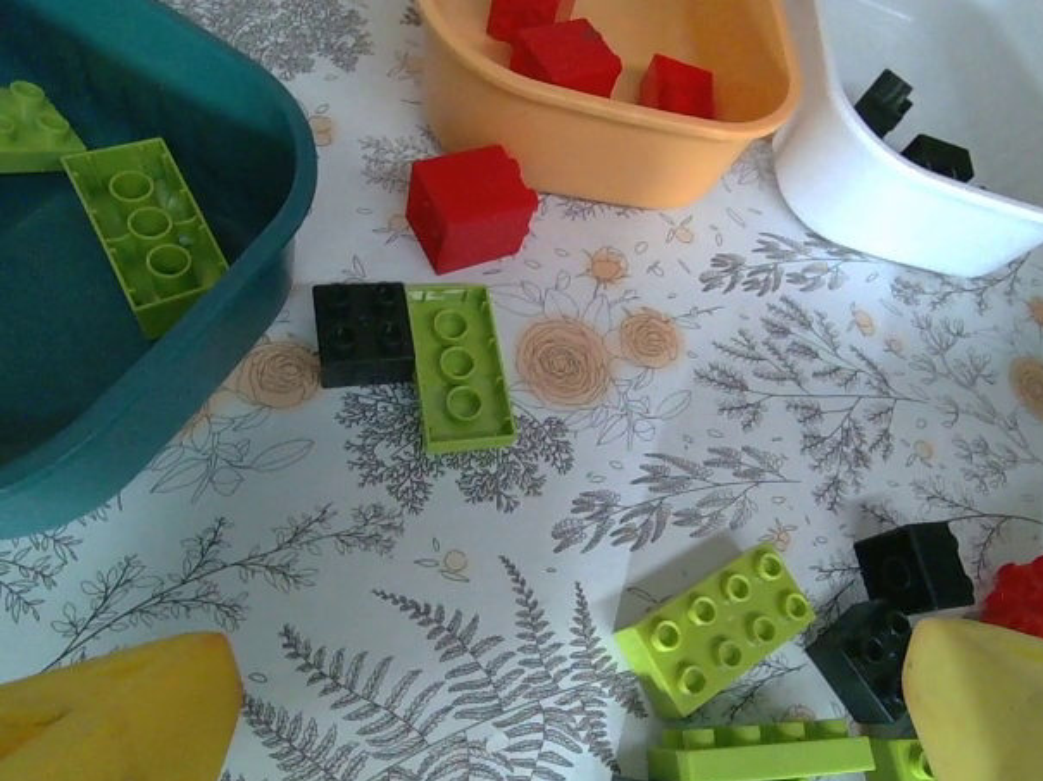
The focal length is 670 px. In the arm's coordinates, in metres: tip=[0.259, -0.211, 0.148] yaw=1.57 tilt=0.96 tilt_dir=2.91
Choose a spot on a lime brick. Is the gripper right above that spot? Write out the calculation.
Lime brick: pixel (711, 633)
Where the gripper would land: (439, 713)
Error right in the image ≈ 0.085 m
Error up in the image ≈ 0.023 m
Image right, in the arm's axes = (cos(yaw), sin(yaw)) = (cos(1.57), sin(1.57)) = (0.001, 1.000)
Image up, in the arm's axes = (-sin(yaw), cos(yaw)) = (-1.000, 0.001)
Move = error right * image right + error up * image up = 0.085 * (0.001, 1.000) + 0.023 * (-1.000, 0.001) = (-0.023, 0.085) m
Goal = tip + move = (0.259, -0.211) + (-0.023, 0.085) = (0.236, -0.126) m
Distance to move = sqrt((-0.023)^2 + 0.085^2) = 0.088 m
Lined up (within 0.02 m)? 0.088 >= 0.02, so no
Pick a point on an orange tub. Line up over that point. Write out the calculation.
Orange tub: pixel (580, 145)
Where the gripper would land: (439, 713)
Error right in the image ≈ 0.034 m
Error up in the image ≈ 0.202 m
Image right, in the arm's axes = (cos(yaw), sin(yaw)) = (cos(1.57), sin(1.57)) = (0.001, 1.000)
Image up, in the arm's axes = (-sin(yaw), cos(yaw)) = (-1.000, 0.001)
Move = error right * image right + error up * image up = 0.034 * (0.001, 1.000) + 0.202 * (-1.000, 0.001) = (-0.202, 0.034) m
Goal = tip + move = (0.259, -0.211) + (-0.202, 0.034) = (0.057, -0.177) m
Distance to move = sqrt((-0.202)^2 + 0.034^2) = 0.205 m
Lined up already (within 0.02 m)? 0.205 >= 0.02, so no
